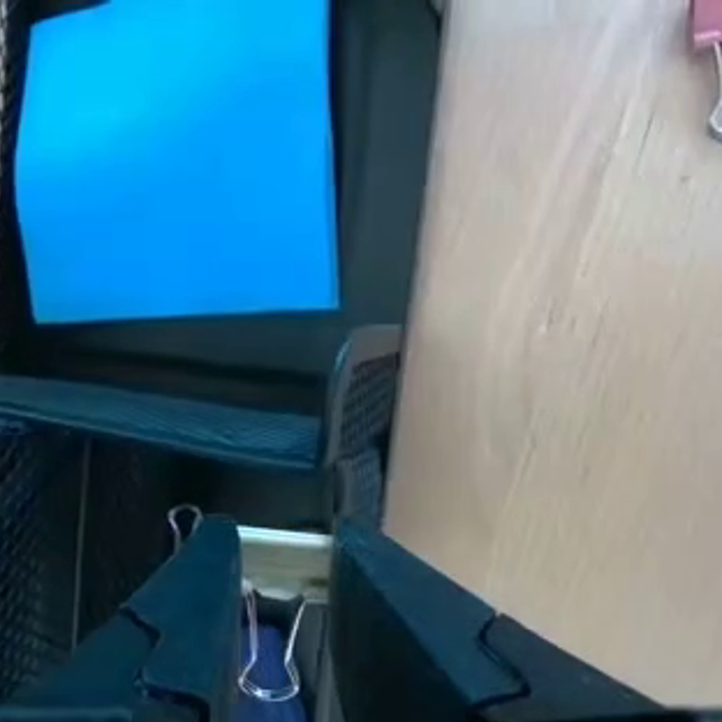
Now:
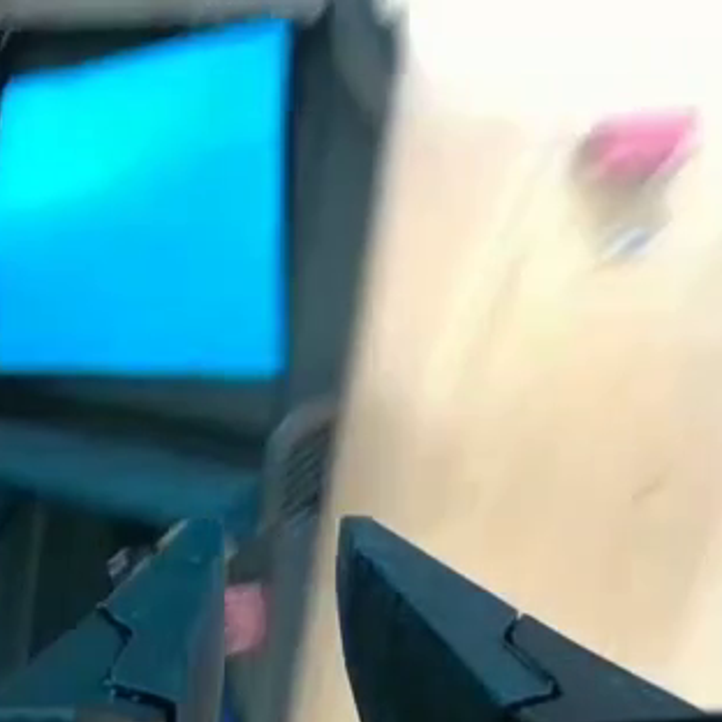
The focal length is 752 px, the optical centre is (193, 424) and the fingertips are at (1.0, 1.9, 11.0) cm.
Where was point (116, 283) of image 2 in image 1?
[155, 221]
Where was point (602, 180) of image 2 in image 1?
[706, 53]
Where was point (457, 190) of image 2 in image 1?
[534, 82]
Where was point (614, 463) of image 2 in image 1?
[717, 386]
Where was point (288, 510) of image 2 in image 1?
[351, 452]
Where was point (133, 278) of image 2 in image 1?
[172, 215]
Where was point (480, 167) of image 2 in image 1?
[561, 52]
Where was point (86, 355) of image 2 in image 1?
[125, 302]
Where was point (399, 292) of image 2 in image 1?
[469, 208]
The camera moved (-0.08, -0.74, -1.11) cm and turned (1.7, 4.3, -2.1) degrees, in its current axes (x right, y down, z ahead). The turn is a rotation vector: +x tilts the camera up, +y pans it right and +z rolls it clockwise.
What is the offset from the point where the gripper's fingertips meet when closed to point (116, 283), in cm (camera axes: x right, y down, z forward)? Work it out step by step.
In image 1: (155, 221)
Lens distortion: small
Corrected for the turn = (155, 221) rotated by (-1.7, -4.3, 2.1) degrees = (106, 241)
Disparity in y = 241 - 283 = -42 px
Pixels from centre = 241 - 424 = -183 px
Depth = (focal length * move down - pixels from centre * move ahead) / disparity = (752 * (-0.74) - (-183) * (-1.11)) / (-42) = (-556.48 - 203.13) / (-42) = -759.61 / (-42) = 18.1 cm
Right of the camera = (x - centre x) * depth / focal length = (116 - 193) * 18.1 / 752 = -1.9 cm
Down from the camera = (y - centre y) * depth / focal length = (283 - 424) * 18.1 / 752 = -3.4 cm
Offset = (right, down, depth) - fingertips = (-1.9, -3.4, 18.1) - (1.0, 1.9, 11.0) = (-2.9, -5.3, 7.1) cm
Between the fingers? no
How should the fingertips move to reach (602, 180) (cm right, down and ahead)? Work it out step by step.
In image 1: (706, 53)
Lens distortion: small
Corrected for the turn = (706, 53) rotated by (-1.7, -4.3, 2.1) degrees = (633, 114)
Disparity in y = 114 - 180 = -66 px
Pixels from centre = 114 - 424 = -310 px
Depth = (focal length * move down - pixels from centre * move ahead) / disparity = (752 * (-0.74) - (-310) * (-1.11)) / (-66) = (-556.48 - 344.1) / (-66) = -900.58 / (-66) = 13.6 cm
Right of the camera = (x - centre x) * depth / focal length = (602 - 193) * 13.6 / 752 = 7.4 cm
Down from the camera = (y - centre y) * depth / focal length = (180 - 424) * 13.6 / 752 = -4.4 cm
Offset = (right, down, depth) - fingertips = (7.4, -4.4, 13.6) - (1.0, 1.9, 11.0) = (6.4, -6.3, 2.6) cm
Between the fingers? no
